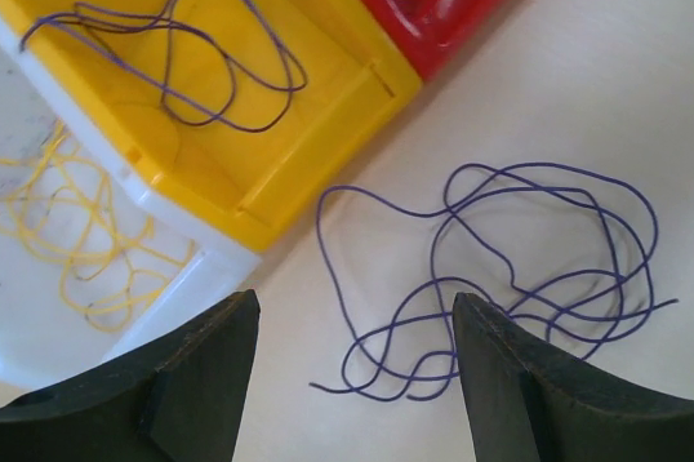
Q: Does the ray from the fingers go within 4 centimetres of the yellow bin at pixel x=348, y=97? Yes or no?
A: yes
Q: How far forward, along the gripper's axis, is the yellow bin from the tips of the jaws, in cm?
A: 12.2 centimetres or so.
